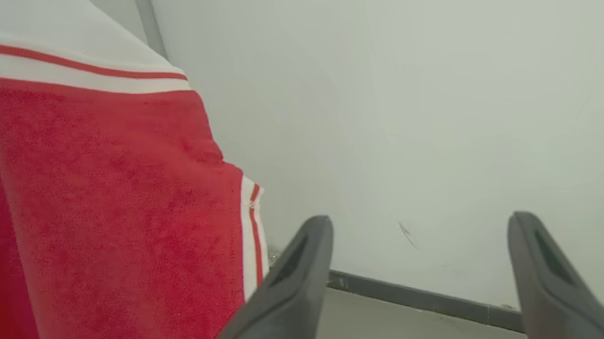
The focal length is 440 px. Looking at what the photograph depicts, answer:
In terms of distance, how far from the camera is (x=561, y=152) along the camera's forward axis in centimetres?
59.1

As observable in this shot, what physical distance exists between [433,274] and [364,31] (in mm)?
438

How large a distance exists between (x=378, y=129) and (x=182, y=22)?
16.15 inches

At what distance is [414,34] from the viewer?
0.66 meters

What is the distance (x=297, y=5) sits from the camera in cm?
76.0

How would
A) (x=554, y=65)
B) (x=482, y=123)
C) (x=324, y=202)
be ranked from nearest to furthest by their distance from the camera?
(x=554, y=65) < (x=482, y=123) < (x=324, y=202)

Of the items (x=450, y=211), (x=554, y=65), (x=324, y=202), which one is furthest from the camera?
(x=324, y=202)

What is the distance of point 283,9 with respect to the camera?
77.5 cm

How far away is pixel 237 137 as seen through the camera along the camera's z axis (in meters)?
0.94

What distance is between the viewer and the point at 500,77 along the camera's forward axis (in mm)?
610

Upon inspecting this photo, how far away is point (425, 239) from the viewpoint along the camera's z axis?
30.84 inches

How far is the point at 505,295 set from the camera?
2.392 ft

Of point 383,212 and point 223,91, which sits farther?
point 223,91

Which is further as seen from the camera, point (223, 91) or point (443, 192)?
point (223, 91)

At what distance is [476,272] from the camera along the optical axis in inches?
29.39

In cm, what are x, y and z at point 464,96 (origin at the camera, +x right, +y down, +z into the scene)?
(23.8, -11.1, 65.0)

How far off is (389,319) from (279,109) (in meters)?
0.46

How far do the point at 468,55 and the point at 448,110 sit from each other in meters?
0.09

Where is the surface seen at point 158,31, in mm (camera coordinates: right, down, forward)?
(-257, -249, 952)

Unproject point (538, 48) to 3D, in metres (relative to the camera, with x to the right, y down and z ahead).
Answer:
(0.308, -0.162, 0.567)

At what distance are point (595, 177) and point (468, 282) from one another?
11.64 inches

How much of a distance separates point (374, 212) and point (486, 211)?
0.21 metres

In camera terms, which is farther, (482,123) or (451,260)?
(451,260)
